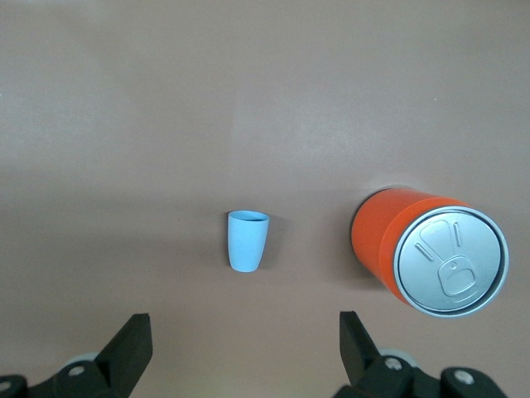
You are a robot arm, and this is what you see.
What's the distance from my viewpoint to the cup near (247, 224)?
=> About 58 cm.
